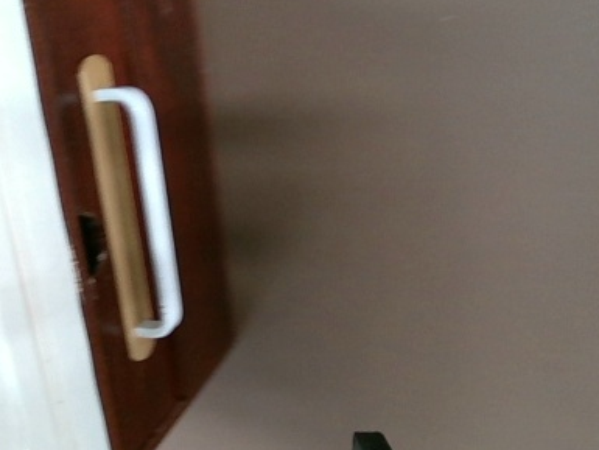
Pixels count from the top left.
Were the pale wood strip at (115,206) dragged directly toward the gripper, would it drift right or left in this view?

right

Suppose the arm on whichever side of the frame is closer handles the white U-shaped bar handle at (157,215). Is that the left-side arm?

yes

